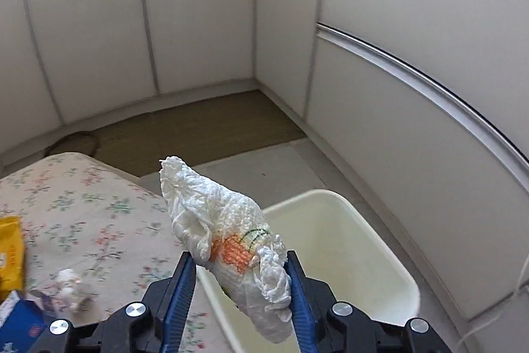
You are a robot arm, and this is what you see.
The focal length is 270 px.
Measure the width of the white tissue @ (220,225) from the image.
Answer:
About 3.5 cm.
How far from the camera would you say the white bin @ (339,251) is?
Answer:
About 38.3 cm.
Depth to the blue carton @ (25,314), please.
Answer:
About 17.3 cm.
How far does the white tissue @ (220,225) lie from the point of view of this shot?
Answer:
About 11.3 cm.
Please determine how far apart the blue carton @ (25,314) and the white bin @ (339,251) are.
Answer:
About 42.1 cm.
